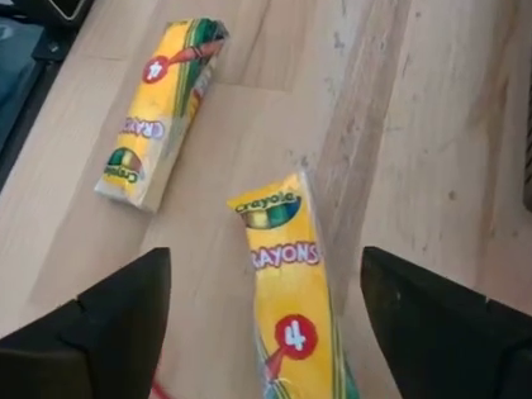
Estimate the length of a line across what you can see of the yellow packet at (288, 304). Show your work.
Physical size ~ 2.6 cm
Edges: (256, 312), (328, 295)
Size in pixels = sqrt((328 - 256)**2 + (312 - 295)**2) = 74 px
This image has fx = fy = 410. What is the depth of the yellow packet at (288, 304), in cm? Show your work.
Depth = focal length * physical size / size in pixels = 410 * 2.6 / 74 = 14.4 cm
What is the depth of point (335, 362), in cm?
13.7
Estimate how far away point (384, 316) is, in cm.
9.3
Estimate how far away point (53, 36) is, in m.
0.247
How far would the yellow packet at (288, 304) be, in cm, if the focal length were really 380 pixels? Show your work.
Depth = focal length * physical size / size in pixels = 380 * 2.6 / 74 = 13.4 cm
